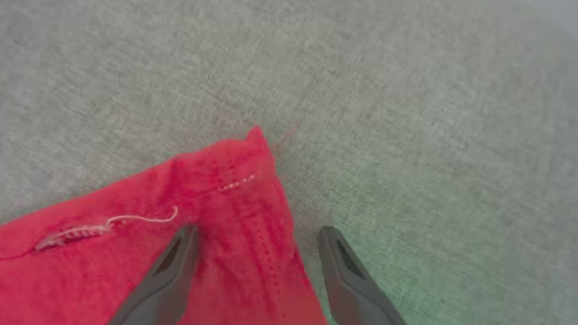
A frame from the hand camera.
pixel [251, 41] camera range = 12.1 centimeters
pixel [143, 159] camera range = 10.9 centimeters
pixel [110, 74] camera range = 11.3 centimeters
